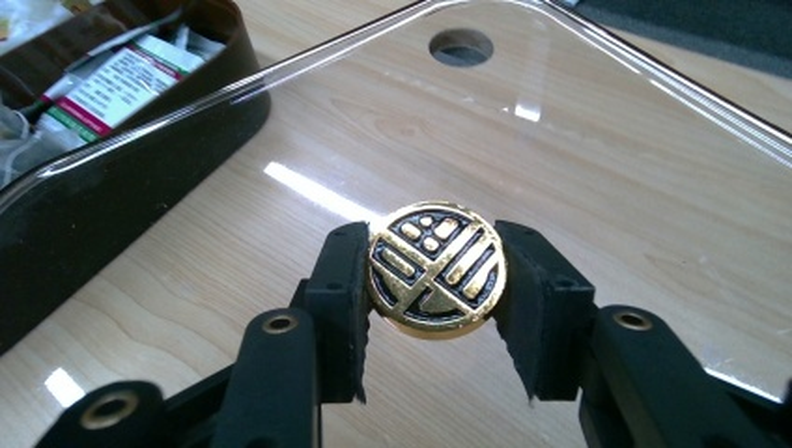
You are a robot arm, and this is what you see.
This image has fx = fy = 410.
Do you know how wide the round gold knob is? Roughly is fine. roughly 1 inch
